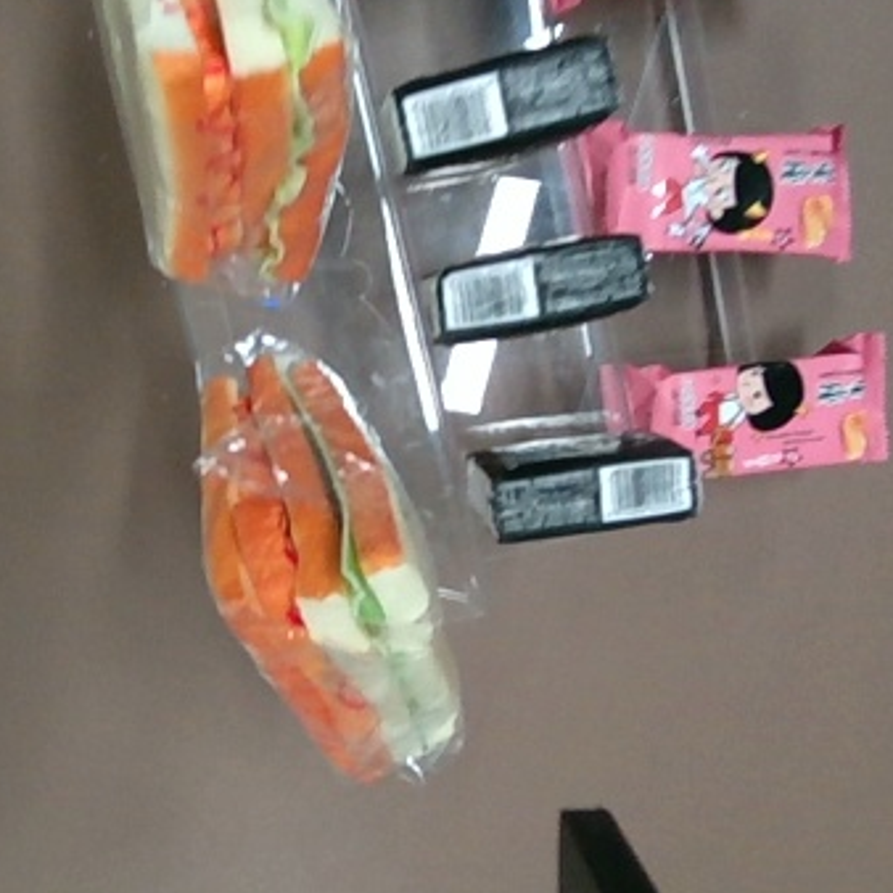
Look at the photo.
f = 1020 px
### what's the forward distance to the sandwich at pixel (x=323, y=571) from the fingertips along the gripper's pointing direction
Reply in plain English.
The approach depth from the fingertips to the sandwich at pixel (x=323, y=571) is about 9.8 cm.

### In the wrist cam, what up/down offset separates the end effector's pointing axis from the sandwich at pixel (x=323, y=571)? Reply in plain English.
Relative to where the jaws point in the wrist view, the sandwich at pixel (x=323, y=571) is 1.6 cm up.

### How far to go forward till I'm level with the paler striped wedge at pixel (x=220, y=75)? Reply in plain English.
Along where the gripper points, the separation between its tips and the paler striped wedge at pixel (x=220, y=75) is 8.7 cm.

### With respect to the gripper, is the paler striped wedge at pixel (x=220, y=75) located on the left or on the right? Reply in plain English.
Aligning the TCP with the paler striped wedge at pixel (x=220, y=75) requires a shift to the left.

### How far should the hand move laterally to line up with the sandwich at pixel (x=323, y=571)? Reply in plain English.
To be in line with the sandwich at pixel (x=323, y=571), the fingertips should slide 0.7 cm right.

